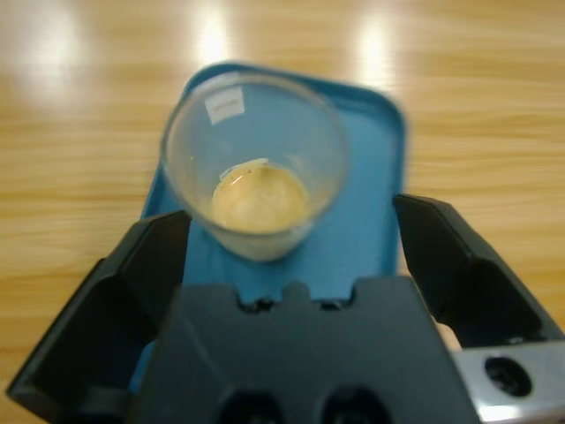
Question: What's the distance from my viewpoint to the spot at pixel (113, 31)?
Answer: about 0.221 m

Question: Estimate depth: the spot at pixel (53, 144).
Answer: about 0.192 m

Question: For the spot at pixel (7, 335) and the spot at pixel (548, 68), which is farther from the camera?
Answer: the spot at pixel (548, 68)

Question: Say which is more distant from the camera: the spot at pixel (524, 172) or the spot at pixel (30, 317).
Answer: the spot at pixel (524, 172)

